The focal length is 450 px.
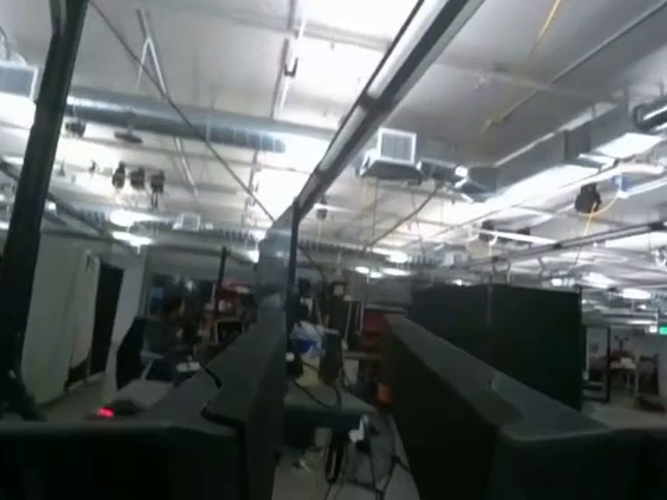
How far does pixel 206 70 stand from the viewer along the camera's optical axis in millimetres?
2979

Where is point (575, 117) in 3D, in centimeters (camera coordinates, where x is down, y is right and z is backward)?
(-89.8, 163.4, -320.2)

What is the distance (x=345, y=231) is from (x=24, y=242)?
423.1 centimetres

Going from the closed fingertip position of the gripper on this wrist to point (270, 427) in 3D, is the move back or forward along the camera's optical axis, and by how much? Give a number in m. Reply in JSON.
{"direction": "back", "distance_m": 0.031}

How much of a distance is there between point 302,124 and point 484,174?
5.026 ft

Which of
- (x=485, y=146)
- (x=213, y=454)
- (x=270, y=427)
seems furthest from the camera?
(x=485, y=146)

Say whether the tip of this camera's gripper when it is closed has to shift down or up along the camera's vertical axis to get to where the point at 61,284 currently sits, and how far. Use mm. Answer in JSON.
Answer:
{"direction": "down", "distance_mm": 302}

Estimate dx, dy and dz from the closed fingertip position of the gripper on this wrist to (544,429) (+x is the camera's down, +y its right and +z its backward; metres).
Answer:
(0.003, 0.025, 0.051)

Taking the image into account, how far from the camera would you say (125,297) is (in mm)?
4557

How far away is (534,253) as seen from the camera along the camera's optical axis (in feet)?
16.697

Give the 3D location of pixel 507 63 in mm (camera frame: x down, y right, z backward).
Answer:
(-1122, 1039, -2808)

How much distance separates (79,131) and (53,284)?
1420mm

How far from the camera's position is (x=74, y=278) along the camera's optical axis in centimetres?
417.0

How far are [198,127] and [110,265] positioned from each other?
7.061 ft

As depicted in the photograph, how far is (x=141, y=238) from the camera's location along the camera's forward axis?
4.625m

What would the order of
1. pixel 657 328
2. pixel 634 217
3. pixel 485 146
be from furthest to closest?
pixel 657 328, pixel 634 217, pixel 485 146

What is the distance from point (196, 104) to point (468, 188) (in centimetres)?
226.2

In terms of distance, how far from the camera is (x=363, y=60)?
279.8 cm

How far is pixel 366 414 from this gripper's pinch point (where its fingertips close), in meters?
1.293

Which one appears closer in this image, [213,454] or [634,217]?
[213,454]

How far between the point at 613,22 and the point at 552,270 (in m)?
3.127

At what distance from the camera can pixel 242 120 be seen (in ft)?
11.083

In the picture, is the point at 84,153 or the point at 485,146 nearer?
the point at 485,146

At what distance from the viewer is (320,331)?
5.403ft

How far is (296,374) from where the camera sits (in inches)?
62.42

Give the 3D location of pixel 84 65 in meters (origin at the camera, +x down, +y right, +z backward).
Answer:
(-1.278, -1.730, -2.986)

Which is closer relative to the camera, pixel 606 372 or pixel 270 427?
pixel 270 427
